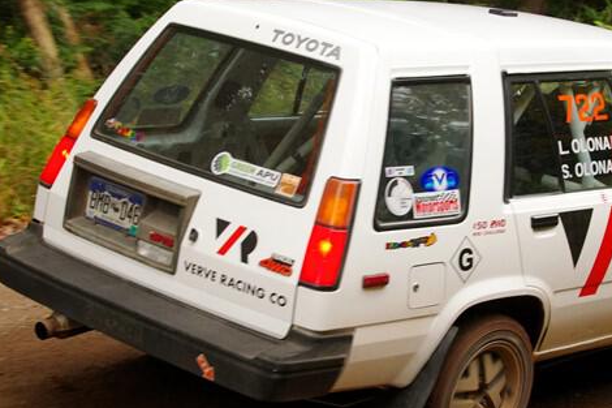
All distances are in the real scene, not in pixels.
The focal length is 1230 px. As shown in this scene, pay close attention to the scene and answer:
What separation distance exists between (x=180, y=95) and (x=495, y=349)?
5.76ft

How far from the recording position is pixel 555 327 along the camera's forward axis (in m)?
5.50

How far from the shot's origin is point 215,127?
516 centimetres

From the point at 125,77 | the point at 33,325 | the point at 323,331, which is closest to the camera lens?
the point at 323,331

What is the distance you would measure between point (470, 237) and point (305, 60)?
0.98 meters

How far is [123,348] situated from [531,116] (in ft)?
8.28

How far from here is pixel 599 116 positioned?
5.65 meters

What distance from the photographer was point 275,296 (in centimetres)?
464

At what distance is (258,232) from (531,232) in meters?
1.23

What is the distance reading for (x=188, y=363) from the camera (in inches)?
185

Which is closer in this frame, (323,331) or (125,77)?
(323,331)

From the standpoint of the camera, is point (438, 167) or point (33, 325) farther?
point (33, 325)

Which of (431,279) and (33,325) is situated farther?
(33,325)

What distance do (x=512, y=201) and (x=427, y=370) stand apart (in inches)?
31.5

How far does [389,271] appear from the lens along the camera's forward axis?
4.71m

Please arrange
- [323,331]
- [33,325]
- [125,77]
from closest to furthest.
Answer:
[323,331] < [125,77] < [33,325]

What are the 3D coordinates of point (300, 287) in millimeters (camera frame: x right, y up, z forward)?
(-21, -308, 4569)

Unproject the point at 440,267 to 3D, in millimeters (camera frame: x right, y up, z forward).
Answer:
(535, -253, 4866)

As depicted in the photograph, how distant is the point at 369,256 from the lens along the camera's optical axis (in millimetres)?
4626

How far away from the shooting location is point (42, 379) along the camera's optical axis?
6065 mm

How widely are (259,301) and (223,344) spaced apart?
0.70 ft

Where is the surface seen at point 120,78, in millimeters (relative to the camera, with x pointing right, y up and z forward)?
(-818, 553, 5536)

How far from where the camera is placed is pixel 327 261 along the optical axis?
179 inches
